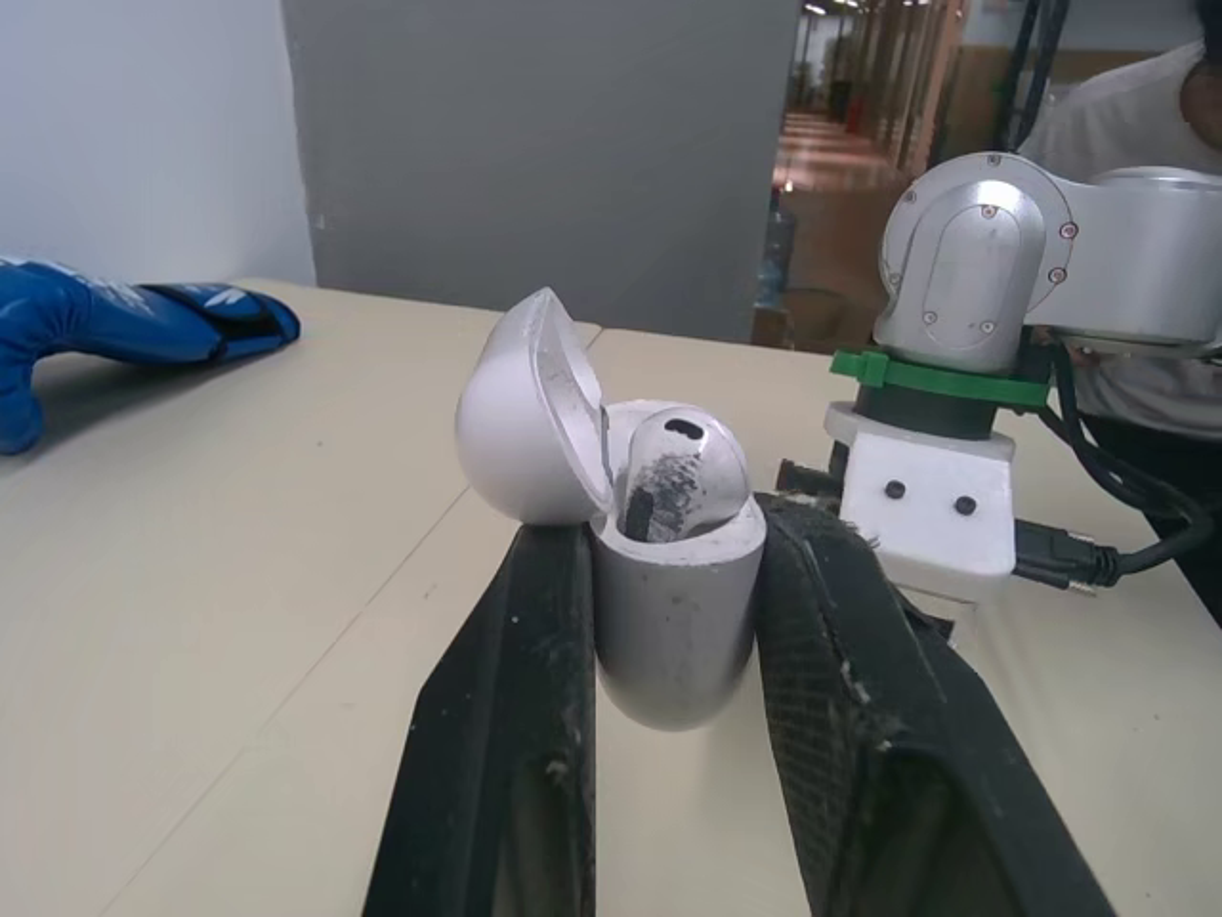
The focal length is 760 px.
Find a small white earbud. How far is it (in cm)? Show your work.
Location: (684, 476)
Endpoints: (625, 472), (749, 483)
Apparent span = sqrt((749 - 625)^2 + (483 - 472)^2) = 124 px
True span ≈ 1.4 cm
Depth = focal length * true span / apparent span = 760 * 1.4 / 124 = 8.6 cm
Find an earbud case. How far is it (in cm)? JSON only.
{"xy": [541, 444], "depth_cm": 7.5}
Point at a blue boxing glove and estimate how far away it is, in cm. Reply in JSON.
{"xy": [58, 310], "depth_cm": 40.2}
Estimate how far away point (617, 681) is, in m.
0.086
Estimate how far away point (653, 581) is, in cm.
7.7
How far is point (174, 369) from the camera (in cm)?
55.5
